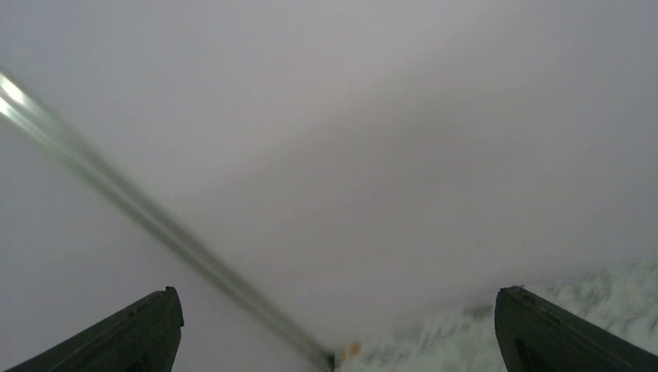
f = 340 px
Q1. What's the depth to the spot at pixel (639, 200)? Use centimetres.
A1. around 46.4 cm

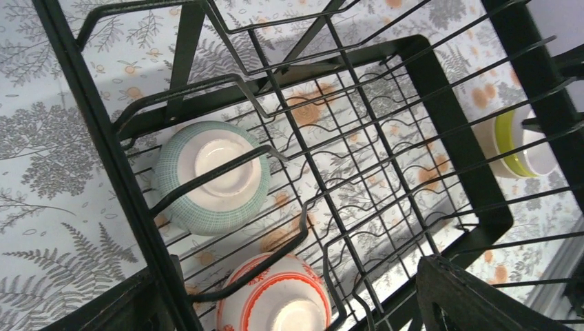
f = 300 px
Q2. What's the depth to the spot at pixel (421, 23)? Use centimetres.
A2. around 51.2 cm

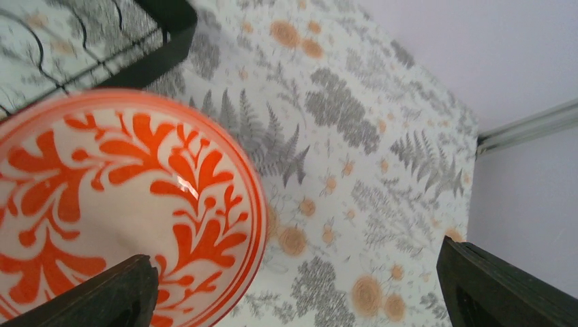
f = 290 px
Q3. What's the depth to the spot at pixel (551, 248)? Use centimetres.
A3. around 38.1 cm

